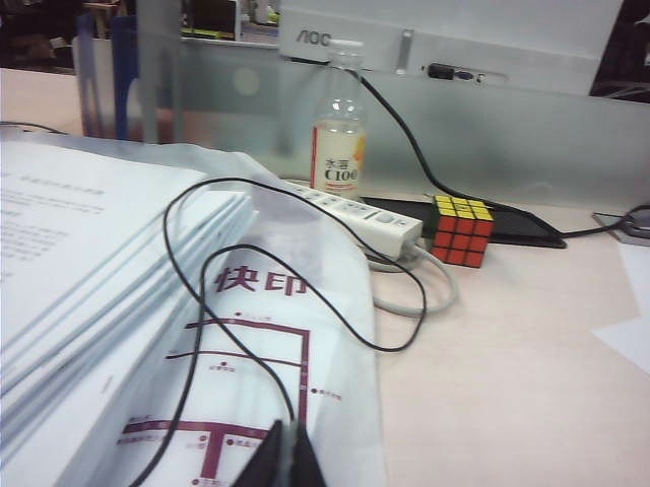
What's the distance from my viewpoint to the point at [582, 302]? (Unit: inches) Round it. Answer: 18 in
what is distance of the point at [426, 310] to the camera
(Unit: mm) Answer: 404 mm
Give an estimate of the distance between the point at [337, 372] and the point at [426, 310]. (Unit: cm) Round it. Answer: 13 cm
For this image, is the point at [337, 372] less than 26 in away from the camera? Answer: yes
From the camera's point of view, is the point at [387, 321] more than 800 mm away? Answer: no
